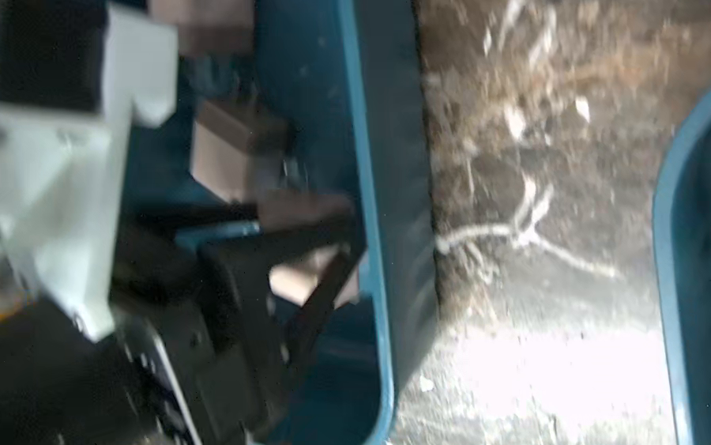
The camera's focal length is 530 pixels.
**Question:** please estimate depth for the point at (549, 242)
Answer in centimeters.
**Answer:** 22.9 cm.

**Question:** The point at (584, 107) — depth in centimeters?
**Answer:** 20.2 cm.

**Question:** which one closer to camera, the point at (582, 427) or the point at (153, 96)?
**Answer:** The point at (153, 96).

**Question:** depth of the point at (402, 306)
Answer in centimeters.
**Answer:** 23.2 cm.

